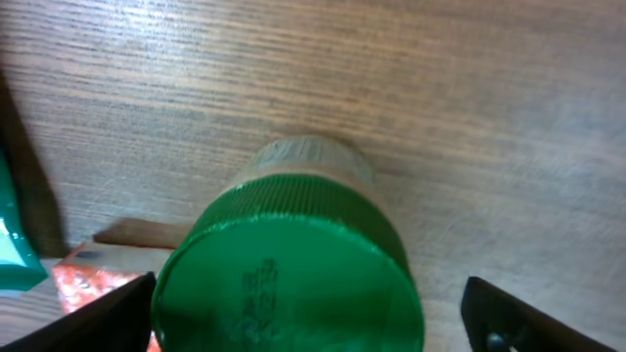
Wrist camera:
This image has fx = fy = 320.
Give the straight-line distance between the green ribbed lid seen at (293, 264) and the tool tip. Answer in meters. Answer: 0.024
